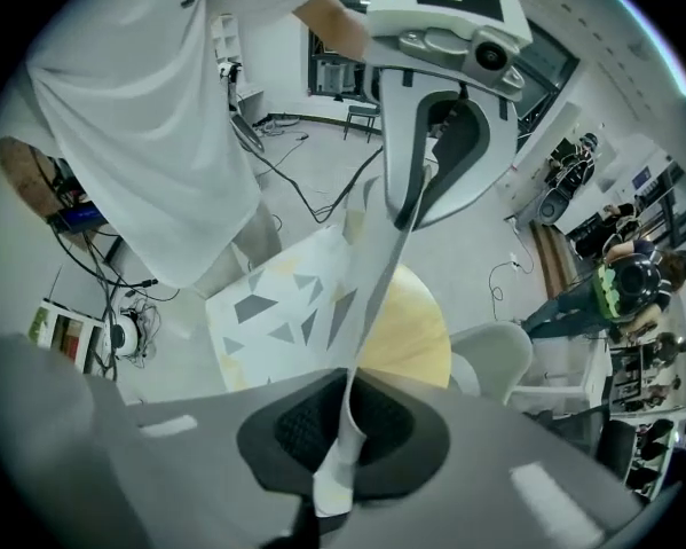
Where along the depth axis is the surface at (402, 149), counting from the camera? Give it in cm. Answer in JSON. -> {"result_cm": 8.5}
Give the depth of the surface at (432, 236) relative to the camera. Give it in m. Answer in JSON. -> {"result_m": 1.594}
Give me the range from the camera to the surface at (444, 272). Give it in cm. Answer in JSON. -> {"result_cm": 146.9}
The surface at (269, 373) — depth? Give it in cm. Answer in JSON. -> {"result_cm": 36.5}
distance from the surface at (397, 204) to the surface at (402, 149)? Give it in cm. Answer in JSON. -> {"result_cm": 3.3}
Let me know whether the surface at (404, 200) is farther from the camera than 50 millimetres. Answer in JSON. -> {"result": true}
